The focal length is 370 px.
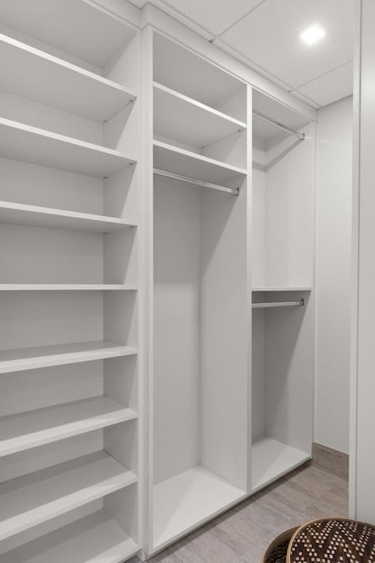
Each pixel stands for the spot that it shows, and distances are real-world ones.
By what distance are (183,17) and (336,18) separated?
706mm

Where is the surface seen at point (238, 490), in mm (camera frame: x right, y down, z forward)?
(305, 1231, 2172)

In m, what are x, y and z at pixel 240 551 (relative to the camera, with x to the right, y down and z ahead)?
(0.26, 1.29, 1.76)

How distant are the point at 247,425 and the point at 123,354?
0.95 m

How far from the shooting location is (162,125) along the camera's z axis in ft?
7.04

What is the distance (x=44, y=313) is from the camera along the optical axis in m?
1.81

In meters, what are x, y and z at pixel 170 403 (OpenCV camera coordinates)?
(-0.10, 0.76, 2.34)

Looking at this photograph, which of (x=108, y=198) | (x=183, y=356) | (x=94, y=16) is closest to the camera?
(x=94, y=16)

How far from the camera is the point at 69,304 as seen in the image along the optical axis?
189 cm

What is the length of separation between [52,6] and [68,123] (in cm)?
46

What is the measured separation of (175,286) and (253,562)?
1.47 metres

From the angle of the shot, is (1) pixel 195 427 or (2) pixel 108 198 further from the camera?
(1) pixel 195 427

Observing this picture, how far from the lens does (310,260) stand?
2.58 metres

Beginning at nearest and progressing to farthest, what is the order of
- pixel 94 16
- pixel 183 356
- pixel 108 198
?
pixel 94 16, pixel 108 198, pixel 183 356

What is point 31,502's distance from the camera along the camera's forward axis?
157 cm

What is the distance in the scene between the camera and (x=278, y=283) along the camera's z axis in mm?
2810

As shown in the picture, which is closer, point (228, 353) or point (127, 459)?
point (127, 459)

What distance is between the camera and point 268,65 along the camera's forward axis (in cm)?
209

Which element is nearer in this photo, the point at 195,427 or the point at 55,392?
the point at 55,392

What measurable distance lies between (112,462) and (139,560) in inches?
17.4

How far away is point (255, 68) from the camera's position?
2123 mm

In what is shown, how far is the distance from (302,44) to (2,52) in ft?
4.59

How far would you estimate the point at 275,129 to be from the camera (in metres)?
2.63
